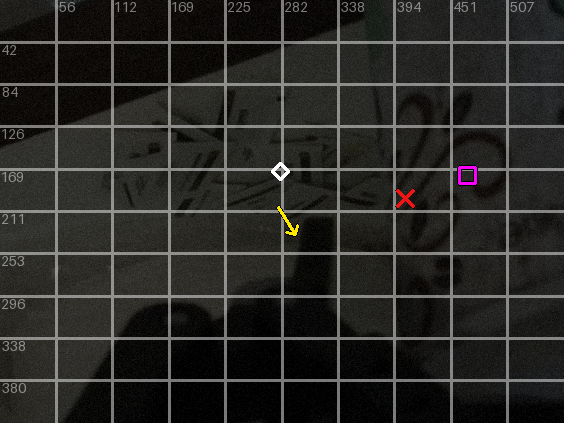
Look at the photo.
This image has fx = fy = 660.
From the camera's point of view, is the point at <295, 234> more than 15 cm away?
yes
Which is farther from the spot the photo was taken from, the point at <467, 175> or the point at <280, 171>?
point at <280, 171>
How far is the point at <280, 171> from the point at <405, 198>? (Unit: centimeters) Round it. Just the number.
12
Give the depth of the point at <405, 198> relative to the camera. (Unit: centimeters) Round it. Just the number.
14
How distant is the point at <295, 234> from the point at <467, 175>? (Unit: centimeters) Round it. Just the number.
17
